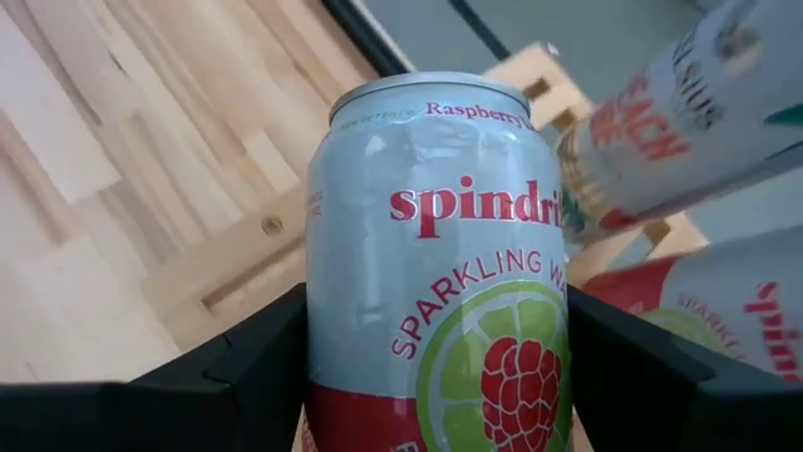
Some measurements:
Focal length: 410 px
the raspberry can @ 718,294 approach depth from the gripper tips	0.8 in
the raspberry can @ 718,294 lateral side vs the fingertips	right
